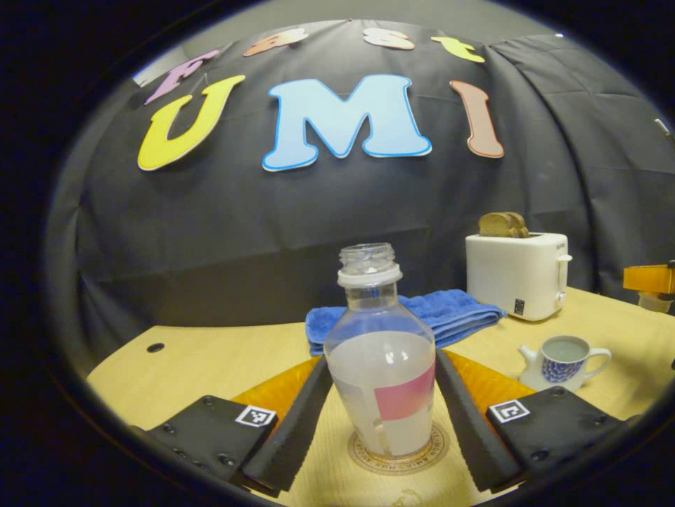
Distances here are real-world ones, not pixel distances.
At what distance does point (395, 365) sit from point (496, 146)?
2.163 ft

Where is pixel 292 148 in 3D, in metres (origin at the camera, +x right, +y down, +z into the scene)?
(-0.111, -0.265, 0.449)

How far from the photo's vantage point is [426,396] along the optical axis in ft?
0.339

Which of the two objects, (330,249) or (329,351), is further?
(330,249)

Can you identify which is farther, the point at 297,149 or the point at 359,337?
the point at 297,149

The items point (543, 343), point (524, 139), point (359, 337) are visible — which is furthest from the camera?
point (524, 139)

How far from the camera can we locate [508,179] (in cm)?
44.4

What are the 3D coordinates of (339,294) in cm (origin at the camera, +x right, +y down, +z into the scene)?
(0.4, 10.2, 48.4)

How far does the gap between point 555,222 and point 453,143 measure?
0.437 meters

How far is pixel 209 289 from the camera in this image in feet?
1.607

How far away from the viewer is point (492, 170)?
0.444 m

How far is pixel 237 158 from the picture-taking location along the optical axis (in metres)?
0.455

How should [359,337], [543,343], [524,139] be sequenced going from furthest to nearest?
[524,139]
[543,343]
[359,337]

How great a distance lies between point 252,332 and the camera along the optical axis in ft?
1.570

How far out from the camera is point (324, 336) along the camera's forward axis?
0.357m

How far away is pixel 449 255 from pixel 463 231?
0.075m

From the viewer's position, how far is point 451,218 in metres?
0.458

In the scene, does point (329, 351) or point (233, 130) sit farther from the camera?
point (233, 130)

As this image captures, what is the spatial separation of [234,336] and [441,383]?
489 mm

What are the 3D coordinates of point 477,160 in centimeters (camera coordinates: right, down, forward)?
(34.0, -27.7, 44.3)

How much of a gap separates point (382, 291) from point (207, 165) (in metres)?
0.567

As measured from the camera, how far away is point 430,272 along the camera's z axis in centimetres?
47.4

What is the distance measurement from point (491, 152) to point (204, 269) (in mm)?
811
